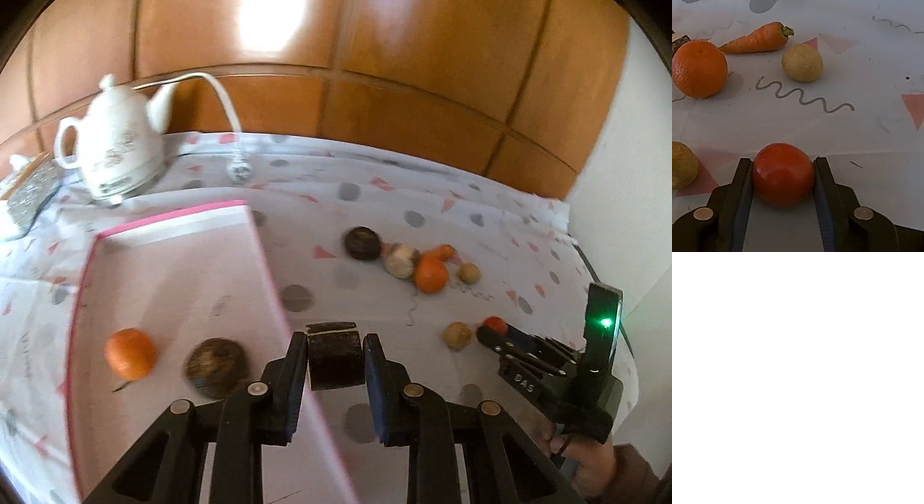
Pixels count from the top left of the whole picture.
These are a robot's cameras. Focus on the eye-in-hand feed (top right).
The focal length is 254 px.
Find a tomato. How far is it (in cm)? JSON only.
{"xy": [784, 174], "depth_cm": 10.1}
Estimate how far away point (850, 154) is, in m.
0.126
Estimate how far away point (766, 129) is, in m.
0.144
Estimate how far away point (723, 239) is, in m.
0.067
